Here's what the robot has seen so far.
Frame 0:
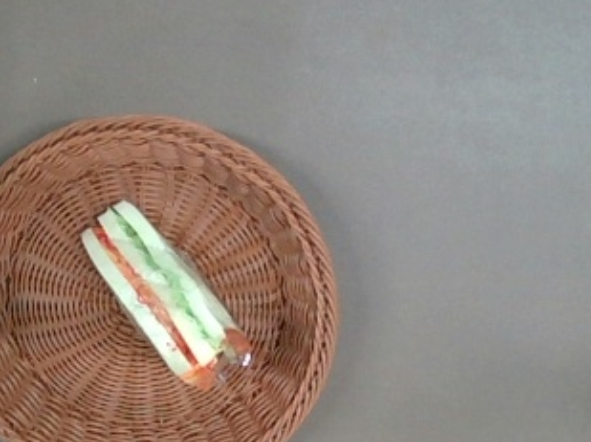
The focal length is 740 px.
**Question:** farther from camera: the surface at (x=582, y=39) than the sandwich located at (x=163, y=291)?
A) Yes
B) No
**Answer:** A

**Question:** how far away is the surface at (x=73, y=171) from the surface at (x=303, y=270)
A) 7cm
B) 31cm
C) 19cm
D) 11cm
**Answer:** C

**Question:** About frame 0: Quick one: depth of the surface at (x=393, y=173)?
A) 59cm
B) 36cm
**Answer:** A

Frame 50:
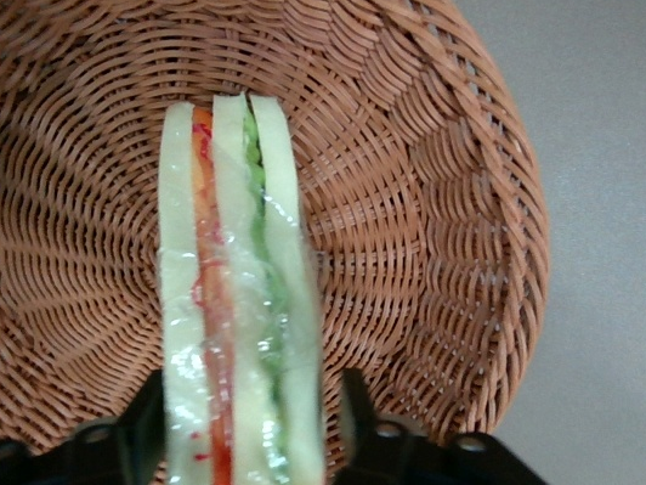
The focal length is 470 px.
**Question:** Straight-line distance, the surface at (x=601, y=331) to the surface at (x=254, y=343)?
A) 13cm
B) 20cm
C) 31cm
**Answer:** B

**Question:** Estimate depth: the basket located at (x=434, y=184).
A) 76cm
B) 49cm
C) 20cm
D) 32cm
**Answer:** C

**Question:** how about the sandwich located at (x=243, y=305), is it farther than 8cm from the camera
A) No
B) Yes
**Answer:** B

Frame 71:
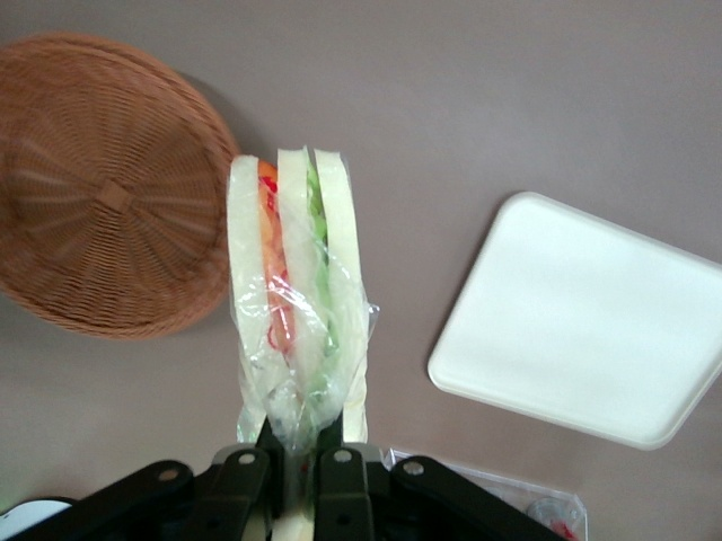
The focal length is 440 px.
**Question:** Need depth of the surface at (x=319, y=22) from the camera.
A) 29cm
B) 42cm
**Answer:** B

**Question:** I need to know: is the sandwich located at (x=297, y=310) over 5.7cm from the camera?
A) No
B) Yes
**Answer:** B

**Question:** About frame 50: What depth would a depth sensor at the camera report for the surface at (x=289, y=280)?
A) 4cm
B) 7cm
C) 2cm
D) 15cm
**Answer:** D

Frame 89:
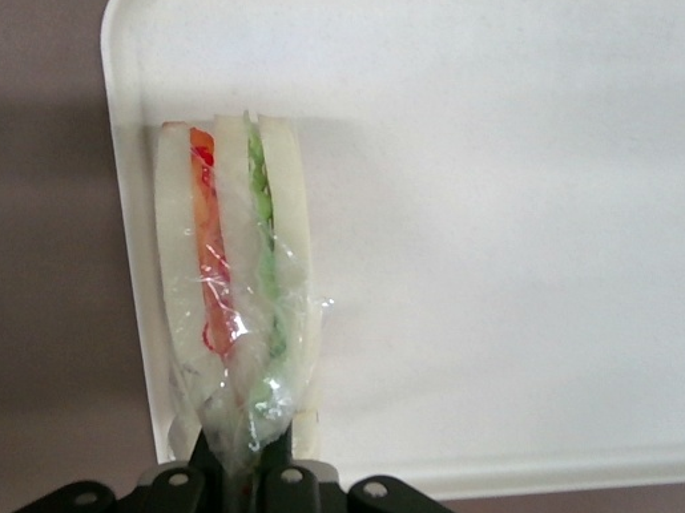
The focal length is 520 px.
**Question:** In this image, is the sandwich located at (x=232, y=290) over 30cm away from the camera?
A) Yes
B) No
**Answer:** B

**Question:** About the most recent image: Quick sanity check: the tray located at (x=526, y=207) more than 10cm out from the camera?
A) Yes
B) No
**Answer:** A

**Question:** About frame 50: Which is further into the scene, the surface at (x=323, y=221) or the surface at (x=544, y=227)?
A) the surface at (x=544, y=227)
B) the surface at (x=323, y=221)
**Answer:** B

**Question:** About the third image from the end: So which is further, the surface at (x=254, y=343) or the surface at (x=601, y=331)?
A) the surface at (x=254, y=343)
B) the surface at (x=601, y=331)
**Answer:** B

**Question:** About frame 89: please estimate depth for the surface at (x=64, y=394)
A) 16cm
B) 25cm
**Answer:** B

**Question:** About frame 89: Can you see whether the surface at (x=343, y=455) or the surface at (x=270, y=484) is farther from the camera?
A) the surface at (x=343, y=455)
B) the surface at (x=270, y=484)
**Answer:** A

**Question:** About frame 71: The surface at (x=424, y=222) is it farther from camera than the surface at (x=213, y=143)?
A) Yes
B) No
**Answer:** A

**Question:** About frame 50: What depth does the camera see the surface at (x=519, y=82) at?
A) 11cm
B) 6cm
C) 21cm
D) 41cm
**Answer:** C

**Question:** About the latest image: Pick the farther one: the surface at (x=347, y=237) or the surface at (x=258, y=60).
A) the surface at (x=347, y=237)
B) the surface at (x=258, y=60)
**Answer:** A

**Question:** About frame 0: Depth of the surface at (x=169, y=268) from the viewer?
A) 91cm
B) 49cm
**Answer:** B

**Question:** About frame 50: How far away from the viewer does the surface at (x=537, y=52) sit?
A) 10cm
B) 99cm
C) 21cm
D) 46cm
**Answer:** C

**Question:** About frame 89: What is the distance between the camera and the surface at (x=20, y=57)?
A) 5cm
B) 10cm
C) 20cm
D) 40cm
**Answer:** C

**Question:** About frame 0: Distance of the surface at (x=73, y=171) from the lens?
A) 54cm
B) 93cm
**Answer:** A

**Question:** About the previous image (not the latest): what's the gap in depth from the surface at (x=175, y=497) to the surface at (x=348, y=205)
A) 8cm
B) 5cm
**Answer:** B

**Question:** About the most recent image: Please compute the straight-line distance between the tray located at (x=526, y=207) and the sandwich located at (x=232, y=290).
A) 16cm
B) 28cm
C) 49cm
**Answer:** A

